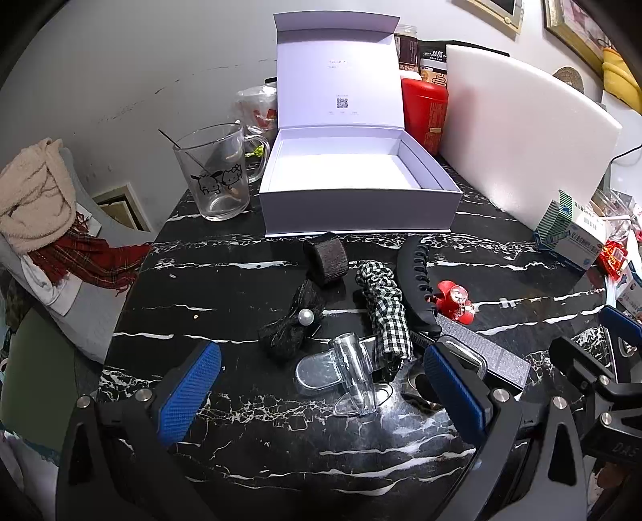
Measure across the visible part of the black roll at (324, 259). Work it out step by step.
Actual size: about 4.2 cm
Edges: (317, 236), (332, 283)
Apparent size = sqrt((332 - 317)^2 + (283 - 236)^2) = 49 px
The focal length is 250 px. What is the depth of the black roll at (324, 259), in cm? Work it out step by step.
Depth = focal length * actual size / apparent size = 250 * 4.2 / 49 = 21.4 cm
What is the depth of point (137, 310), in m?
0.211
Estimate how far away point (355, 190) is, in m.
0.233
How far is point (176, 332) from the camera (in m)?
0.197
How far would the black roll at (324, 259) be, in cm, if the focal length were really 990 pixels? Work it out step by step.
Depth = focal length * actual size / apparent size = 990 * 4.2 / 49 = 84.9 cm
